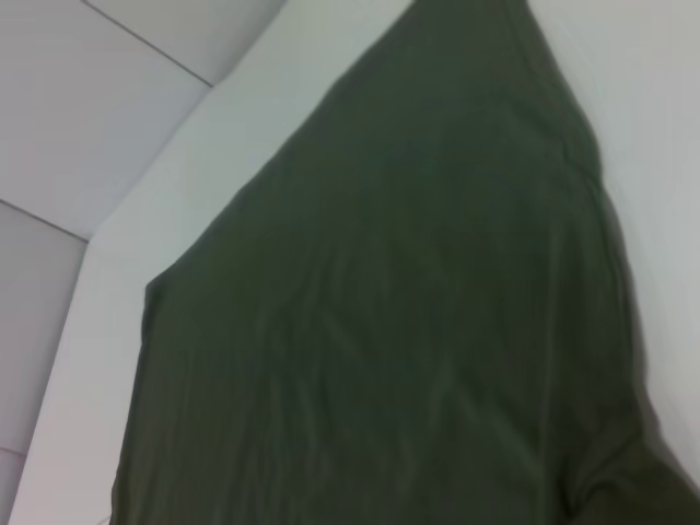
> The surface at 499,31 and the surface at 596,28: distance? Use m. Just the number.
0.081
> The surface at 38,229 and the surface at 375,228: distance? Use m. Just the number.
0.871
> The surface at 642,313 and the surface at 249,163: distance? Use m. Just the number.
0.515
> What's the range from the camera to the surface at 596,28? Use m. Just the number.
0.376
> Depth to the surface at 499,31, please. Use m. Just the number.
0.443
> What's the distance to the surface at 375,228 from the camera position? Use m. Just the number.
0.457
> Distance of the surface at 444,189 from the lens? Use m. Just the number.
0.414
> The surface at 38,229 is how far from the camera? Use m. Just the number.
1.131
